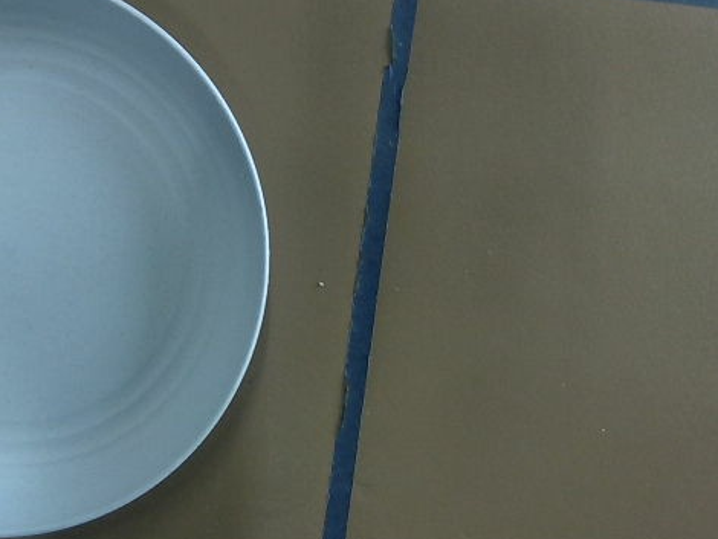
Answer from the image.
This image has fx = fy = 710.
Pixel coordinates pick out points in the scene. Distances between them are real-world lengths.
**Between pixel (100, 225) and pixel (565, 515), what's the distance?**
0.237 m.

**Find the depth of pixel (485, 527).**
0.315 m.

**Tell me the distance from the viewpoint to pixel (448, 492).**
0.313 m.

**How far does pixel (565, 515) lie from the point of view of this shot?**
0.316 m.

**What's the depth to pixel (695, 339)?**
0.313 m.

